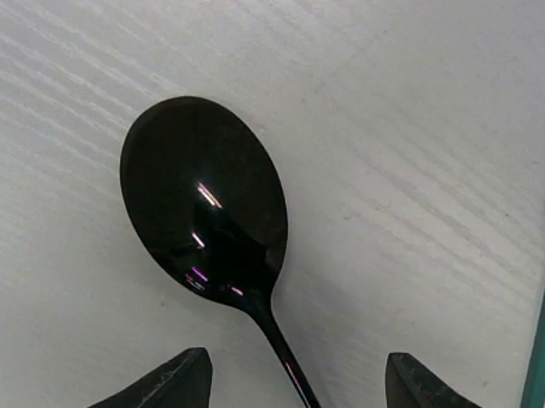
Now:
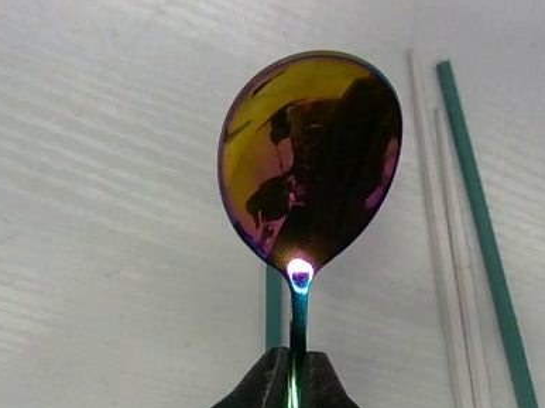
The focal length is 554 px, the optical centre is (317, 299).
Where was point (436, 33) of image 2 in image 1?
out of view
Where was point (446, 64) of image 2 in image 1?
out of view
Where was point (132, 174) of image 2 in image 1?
[413, 115]
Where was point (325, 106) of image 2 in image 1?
moved
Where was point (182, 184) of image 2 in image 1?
[459, 140]
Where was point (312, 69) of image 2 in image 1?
moved
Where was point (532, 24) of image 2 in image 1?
out of view
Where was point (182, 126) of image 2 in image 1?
[482, 79]
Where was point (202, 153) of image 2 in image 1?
[490, 113]
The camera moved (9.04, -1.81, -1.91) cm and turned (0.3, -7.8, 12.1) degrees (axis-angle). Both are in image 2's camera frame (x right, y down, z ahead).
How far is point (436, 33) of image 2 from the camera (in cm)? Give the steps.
In image 1: out of view, so can't triangulate
Estimated depth ≈ 16.0 cm
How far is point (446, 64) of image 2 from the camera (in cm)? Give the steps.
In image 1: out of view, so can't triangulate
Estimated depth ≈ 16.2 cm
